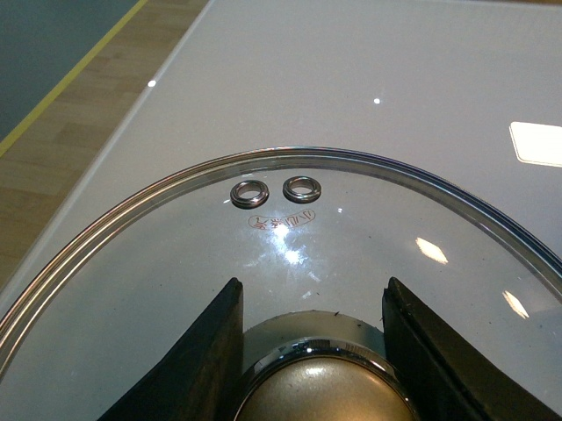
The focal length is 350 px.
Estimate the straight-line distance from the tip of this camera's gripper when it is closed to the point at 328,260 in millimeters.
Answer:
81

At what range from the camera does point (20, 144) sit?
4.467 ft

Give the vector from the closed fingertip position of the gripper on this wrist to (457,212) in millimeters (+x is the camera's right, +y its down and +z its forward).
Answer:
(76, -23, 65)

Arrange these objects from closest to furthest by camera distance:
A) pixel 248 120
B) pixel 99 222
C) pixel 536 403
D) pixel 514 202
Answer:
pixel 536 403, pixel 99 222, pixel 514 202, pixel 248 120

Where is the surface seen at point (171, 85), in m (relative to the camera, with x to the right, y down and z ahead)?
(-0.110, -0.132, 0.354)

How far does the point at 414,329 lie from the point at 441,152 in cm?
25.4

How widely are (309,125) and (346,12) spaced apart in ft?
0.777

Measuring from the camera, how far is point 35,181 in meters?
1.248

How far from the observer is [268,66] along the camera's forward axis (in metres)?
0.377

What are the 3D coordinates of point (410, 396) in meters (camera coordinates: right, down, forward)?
(0.029, 0.040, 0.077)

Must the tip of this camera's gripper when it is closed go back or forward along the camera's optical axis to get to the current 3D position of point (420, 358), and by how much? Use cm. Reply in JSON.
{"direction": "back", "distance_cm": 2.6}

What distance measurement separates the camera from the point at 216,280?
0.177m

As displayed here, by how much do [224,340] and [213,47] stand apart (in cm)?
39.9

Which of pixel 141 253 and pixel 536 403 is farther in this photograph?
pixel 141 253

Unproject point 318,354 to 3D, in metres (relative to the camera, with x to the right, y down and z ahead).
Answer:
(0.008, 0.030, 0.076)

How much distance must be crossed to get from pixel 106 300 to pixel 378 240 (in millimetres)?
136

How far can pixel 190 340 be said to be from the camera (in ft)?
0.238

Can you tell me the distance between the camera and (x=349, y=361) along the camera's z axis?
0.250ft

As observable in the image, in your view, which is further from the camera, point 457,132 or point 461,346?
point 457,132

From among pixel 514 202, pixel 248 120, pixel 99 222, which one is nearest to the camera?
pixel 99 222

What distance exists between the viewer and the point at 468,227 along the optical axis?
0.548 ft

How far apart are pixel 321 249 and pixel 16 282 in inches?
7.57

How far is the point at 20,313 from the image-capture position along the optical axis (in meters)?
0.131

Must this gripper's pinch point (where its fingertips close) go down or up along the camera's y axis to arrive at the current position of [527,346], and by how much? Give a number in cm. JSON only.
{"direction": "down", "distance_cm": 3.2}

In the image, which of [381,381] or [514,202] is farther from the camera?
[514,202]

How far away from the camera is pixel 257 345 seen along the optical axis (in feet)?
0.273

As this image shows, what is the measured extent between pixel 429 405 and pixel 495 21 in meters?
0.520
